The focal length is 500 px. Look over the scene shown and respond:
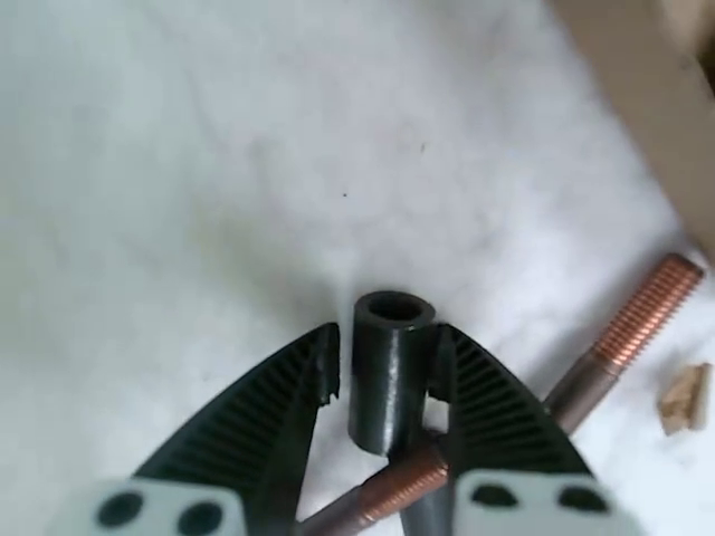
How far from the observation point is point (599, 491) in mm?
76

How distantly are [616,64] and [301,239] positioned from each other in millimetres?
72

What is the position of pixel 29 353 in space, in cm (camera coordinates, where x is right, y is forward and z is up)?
(-8.2, 12.3, -2.1)

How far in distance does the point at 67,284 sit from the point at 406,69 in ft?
0.295

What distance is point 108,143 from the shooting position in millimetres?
106

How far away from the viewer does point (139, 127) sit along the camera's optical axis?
10.5 cm

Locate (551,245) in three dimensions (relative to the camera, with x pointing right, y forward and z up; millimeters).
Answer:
(42, 115, 5)

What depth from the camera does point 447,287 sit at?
0.390 feet

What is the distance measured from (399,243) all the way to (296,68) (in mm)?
43

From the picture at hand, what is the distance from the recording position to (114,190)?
10.9 cm

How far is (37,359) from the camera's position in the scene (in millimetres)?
123

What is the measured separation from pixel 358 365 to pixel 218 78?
0.068 m

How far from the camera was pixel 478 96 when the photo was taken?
0.341ft

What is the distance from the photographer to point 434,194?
0.364 feet

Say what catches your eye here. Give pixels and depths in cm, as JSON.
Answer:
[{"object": "copper bolt", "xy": [626, 342], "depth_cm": 11.7}, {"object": "black sleeve", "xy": [387, 369], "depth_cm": 10.9}]
